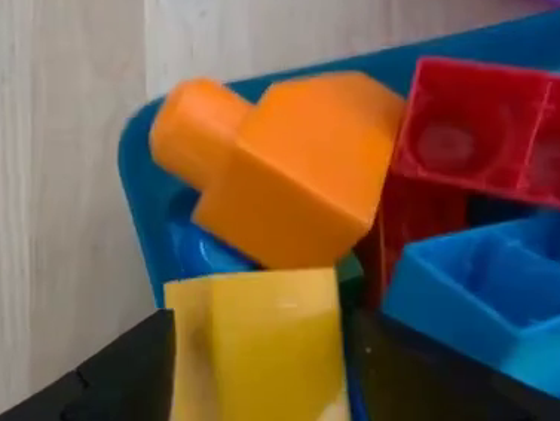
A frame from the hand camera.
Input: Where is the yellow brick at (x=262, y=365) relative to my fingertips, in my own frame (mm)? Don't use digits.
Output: Left: one millimetre, down: one millimetre, back: thirteen millimetres.
